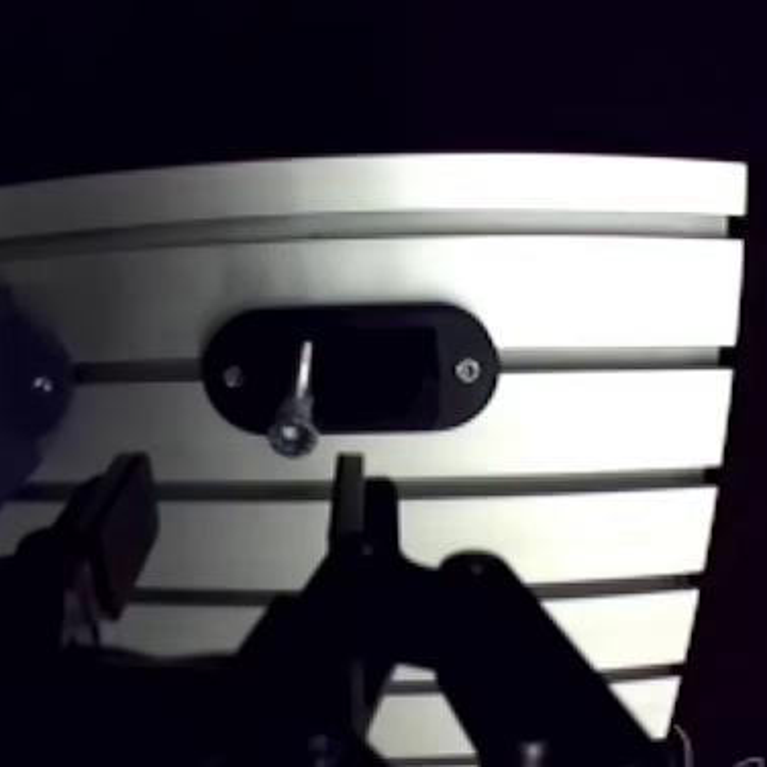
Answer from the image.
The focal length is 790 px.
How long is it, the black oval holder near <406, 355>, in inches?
4.1

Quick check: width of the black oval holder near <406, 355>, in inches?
1.7

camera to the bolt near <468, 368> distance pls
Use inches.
10.5

